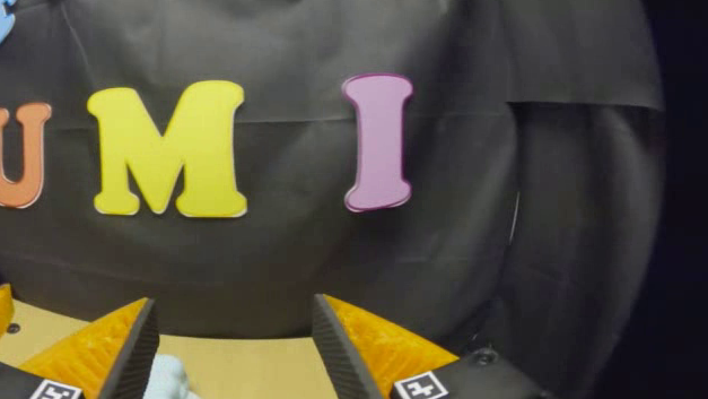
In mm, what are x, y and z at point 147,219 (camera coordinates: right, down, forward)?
(-458, 56, 741)

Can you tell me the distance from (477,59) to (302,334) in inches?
35.66

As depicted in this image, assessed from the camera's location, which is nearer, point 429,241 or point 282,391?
point 282,391

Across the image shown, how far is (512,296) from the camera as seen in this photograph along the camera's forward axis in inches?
41.06

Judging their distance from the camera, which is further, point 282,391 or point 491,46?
point 491,46

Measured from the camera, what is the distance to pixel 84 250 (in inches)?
29.07

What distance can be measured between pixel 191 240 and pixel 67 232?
349 mm

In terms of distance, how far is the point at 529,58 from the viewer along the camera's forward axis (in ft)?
2.86

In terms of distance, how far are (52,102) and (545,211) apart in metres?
1.33

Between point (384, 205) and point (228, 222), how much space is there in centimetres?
34.8

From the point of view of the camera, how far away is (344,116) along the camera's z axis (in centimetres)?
78.5

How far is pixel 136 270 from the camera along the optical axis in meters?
0.76

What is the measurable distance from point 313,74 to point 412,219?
0.43 meters

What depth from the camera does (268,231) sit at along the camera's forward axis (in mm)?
799

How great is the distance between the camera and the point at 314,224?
2.683 ft

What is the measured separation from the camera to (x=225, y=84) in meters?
0.71

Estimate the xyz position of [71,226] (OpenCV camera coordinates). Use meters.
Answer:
(-0.685, 0.088, 0.723)

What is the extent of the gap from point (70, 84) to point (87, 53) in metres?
0.10

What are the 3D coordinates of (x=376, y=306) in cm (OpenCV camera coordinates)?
(7.0, 29.8, 90.0)

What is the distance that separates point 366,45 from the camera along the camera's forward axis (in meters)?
0.77
